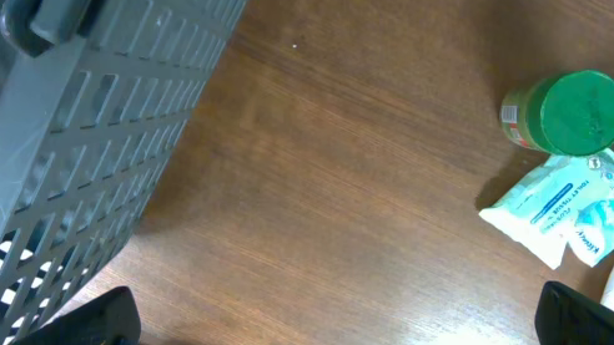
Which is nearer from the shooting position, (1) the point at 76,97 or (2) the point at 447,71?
(1) the point at 76,97

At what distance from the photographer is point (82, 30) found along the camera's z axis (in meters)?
0.149

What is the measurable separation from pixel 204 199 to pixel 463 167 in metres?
0.256

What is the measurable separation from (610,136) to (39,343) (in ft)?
1.163

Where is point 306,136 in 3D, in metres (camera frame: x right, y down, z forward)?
(0.000, -0.035, 0.392)

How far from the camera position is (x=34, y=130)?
15.7 cm

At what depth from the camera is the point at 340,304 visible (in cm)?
41.4

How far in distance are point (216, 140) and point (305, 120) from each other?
88mm

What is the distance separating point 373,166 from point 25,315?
283 millimetres

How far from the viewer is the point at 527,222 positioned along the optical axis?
1.182 ft

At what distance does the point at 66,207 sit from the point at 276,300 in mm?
247

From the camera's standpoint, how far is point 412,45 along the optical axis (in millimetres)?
371

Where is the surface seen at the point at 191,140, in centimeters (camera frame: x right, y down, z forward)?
(-11.1, -3.2, 40.2)

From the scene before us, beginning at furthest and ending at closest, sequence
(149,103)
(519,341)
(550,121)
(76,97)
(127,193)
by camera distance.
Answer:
(519,341) → (127,193) → (550,121) → (149,103) → (76,97)

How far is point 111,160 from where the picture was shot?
24.8 centimetres

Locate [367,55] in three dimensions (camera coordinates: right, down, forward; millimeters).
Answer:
(57, -110, 376)

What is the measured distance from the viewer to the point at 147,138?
0.294 m

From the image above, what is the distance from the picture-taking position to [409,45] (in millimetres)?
371

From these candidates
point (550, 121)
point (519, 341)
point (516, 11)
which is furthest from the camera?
point (519, 341)

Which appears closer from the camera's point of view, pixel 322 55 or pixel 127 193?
pixel 127 193

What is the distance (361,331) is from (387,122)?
0.709 ft

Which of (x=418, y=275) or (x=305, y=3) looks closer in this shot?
(x=305, y=3)

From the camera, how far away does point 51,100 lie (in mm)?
154
